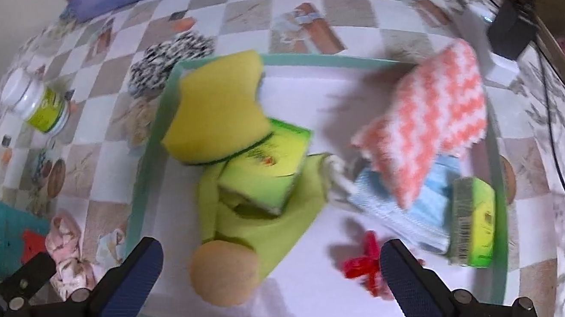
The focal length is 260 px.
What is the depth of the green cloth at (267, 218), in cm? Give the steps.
Actual span ≈ 8.5 cm
Endpoints: (200, 224), (317, 214)
Span in the image = √((317 − 200)² + (224 − 214)²) = 117 px
Depth = focal length × actual span / span in the image = 260 × 8.5 / 117 = 18.9 cm
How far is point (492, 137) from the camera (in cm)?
16.4
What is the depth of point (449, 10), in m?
0.257
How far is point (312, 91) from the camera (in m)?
0.229
